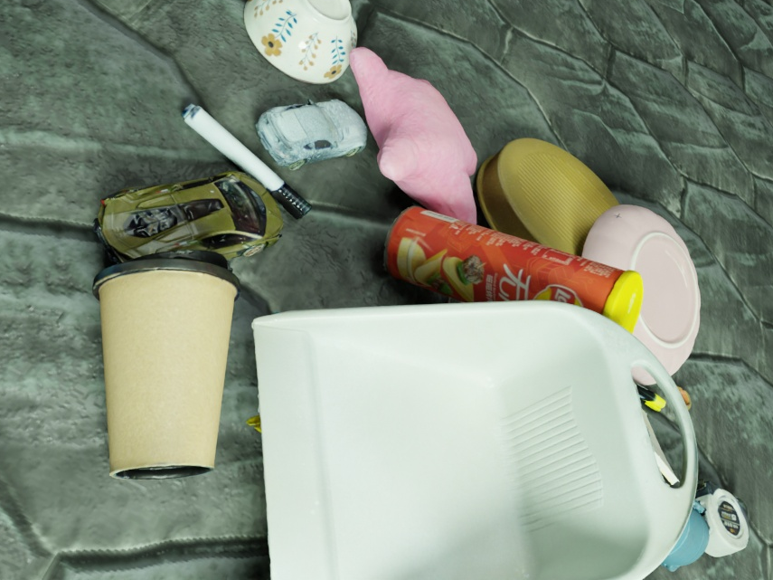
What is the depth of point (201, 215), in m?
0.605
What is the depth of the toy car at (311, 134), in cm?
75.5
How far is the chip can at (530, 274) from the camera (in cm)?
69.8
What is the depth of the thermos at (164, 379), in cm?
53.5
